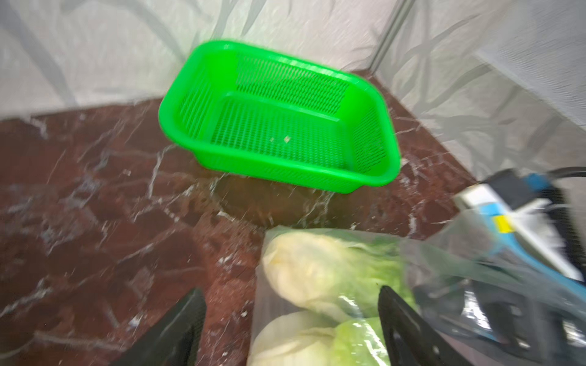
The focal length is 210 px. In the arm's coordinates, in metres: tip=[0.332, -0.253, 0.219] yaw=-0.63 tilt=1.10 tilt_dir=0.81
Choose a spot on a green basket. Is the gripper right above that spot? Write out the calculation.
Green basket: pixel (269, 116)
Where the gripper would land: (250, 321)
Gap right in the image ≈ 0.000 m
Gap up in the image ≈ 0.361 m
Image right, in the arm's axes = (cos(yaw), sin(yaw)) = (cos(-0.63), sin(-0.63)) = (0.808, -0.589)
Image up, in the arm's axes = (-sin(yaw), cos(yaw)) = (0.589, 0.808)
Move = gap right × image right + gap up × image up = 0.000 × (0.808, -0.589) + 0.361 × (0.589, 0.808) = (0.213, 0.292) m
Target = tip + move = (0.332, -0.253) + (0.213, 0.292) = (0.545, 0.039) m
Distance to move = √(0.213² + 0.292²) = 0.361 m
Lined up (within 0.02 m)? 0.361 ≥ 0.02, so no
